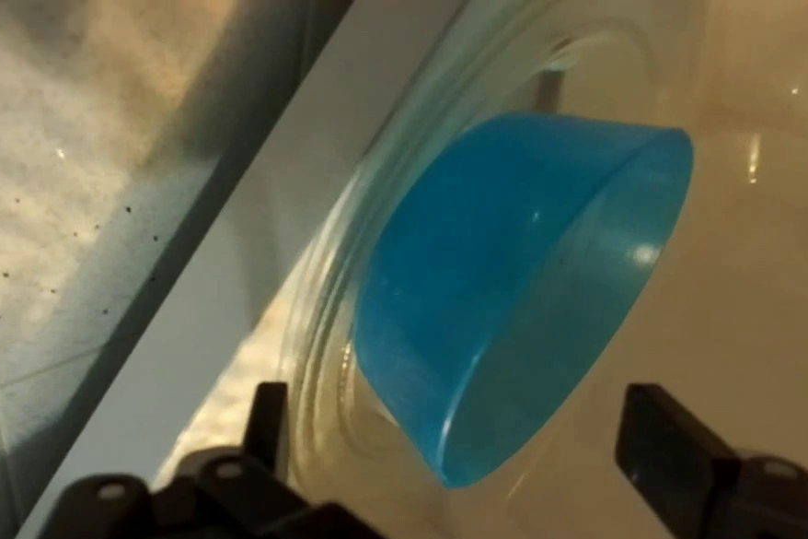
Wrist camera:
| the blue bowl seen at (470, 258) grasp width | 0.09m |
